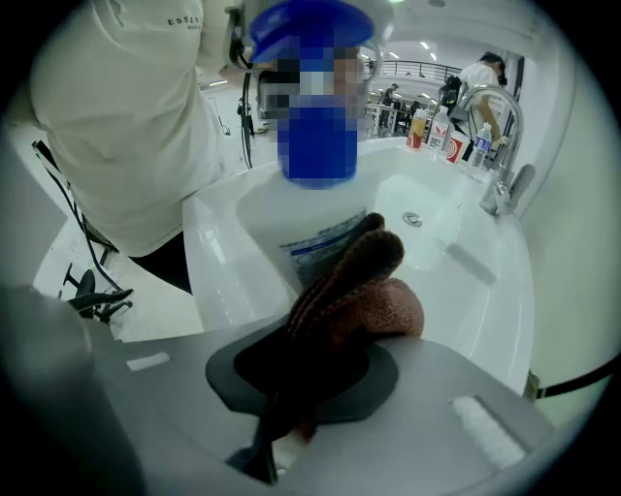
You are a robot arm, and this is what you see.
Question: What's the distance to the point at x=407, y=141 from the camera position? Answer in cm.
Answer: 53.7 cm

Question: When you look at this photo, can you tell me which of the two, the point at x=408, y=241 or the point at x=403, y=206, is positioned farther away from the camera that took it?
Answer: The point at x=403, y=206

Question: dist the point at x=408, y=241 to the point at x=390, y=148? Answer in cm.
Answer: 42.6 cm

